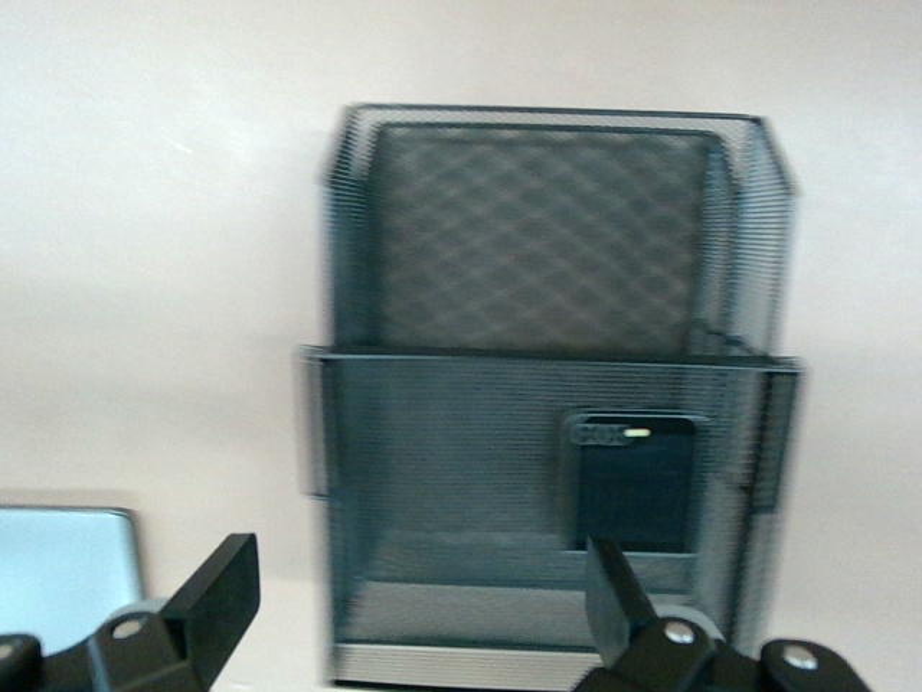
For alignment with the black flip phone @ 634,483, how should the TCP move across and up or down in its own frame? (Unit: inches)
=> The gripper should go 4.1 in to the right and 1.1 in down.
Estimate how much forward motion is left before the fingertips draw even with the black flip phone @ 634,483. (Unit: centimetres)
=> 13.1 cm.
